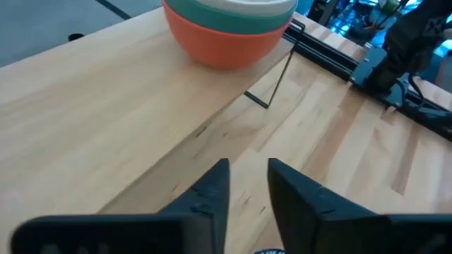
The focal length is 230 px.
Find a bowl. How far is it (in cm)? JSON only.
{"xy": [224, 50], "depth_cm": 24.1}
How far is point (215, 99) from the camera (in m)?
0.266
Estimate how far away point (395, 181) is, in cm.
42.0
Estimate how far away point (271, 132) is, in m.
0.445
